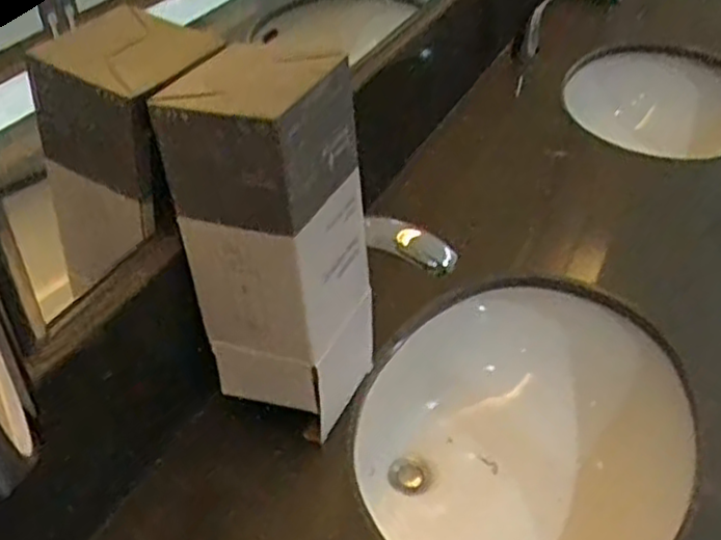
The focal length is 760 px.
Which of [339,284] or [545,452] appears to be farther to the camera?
[545,452]

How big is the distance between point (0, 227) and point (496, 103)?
1.022m

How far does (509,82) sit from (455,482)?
699 millimetres

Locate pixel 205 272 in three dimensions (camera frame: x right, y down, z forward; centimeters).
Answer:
(-13.2, 0.2, 64.8)

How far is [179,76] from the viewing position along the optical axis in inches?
23.18

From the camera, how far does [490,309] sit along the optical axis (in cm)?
102.3

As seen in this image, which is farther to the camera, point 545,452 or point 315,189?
point 545,452

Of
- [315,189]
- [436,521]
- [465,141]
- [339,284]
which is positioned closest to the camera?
[315,189]

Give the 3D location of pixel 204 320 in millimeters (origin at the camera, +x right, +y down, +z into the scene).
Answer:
(-141, 45, 688)

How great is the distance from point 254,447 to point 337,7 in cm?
115.2

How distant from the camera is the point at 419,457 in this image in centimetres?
96.9

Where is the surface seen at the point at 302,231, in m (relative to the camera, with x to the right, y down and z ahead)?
(-0.045, -0.030, 0.590)

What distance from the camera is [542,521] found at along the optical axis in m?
0.881

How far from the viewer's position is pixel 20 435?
42.5 cm

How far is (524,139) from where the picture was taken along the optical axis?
53.97 inches

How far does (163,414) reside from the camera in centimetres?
69.6

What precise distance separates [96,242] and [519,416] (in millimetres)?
573

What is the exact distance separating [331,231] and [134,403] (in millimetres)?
238

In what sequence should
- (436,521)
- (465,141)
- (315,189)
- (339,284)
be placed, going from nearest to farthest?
(315,189)
(339,284)
(436,521)
(465,141)

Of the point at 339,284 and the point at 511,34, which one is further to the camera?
the point at 511,34

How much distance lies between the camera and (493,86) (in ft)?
4.366

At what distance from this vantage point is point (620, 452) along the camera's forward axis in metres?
0.736

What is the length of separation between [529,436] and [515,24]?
64.2cm
